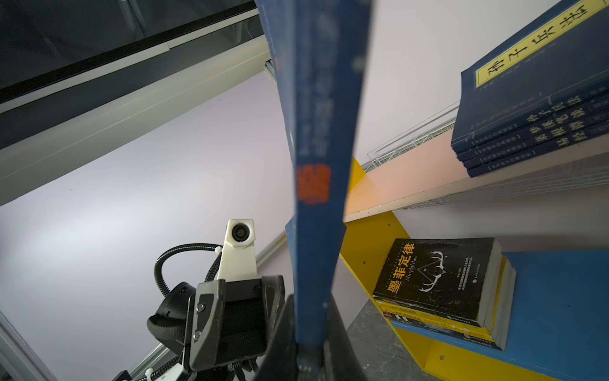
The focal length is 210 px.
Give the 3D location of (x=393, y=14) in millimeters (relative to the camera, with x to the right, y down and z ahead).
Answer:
(192, -357, 479)

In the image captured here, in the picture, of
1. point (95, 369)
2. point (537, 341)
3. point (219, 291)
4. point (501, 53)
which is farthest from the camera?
point (95, 369)

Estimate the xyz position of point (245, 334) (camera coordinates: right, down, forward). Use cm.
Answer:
(-5.8, 13.0, 19.7)

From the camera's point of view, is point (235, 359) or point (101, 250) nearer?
point (235, 359)

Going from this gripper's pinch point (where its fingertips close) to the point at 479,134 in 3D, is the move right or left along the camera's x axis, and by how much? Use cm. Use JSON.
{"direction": "right", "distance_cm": 14.9}

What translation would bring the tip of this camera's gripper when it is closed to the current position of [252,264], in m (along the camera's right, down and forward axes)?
(-0.065, 0.039, 0.159)

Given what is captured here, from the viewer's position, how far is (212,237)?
0.715m

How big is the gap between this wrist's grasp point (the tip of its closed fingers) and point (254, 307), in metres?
0.139

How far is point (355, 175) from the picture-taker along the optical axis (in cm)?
55.5

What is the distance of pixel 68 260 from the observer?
0.587 metres

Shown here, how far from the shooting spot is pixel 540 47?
0.612 ft

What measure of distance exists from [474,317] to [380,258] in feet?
0.728

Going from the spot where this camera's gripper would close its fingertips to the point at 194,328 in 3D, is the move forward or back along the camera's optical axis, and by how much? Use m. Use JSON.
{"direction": "forward", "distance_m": 0.084}

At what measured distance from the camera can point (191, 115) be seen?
2.516 feet

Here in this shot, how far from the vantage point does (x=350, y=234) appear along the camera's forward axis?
0.495 metres

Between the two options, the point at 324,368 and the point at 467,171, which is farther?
the point at 467,171

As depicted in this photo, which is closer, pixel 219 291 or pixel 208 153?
pixel 219 291

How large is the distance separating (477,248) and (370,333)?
0.465 meters

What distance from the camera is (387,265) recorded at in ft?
1.651

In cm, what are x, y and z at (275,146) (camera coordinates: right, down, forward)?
(-12.8, -14.0, 85.0)

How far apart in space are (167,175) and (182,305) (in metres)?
0.563

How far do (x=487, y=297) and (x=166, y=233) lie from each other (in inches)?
31.50

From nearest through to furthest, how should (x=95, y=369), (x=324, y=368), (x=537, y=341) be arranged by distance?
1. (x=324, y=368)
2. (x=537, y=341)
3. (x=95, y=369)

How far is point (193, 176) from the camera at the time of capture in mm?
731

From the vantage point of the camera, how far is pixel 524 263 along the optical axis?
1.269ft

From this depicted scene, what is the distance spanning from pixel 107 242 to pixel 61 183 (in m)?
0.203

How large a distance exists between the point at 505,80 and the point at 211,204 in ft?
2.493
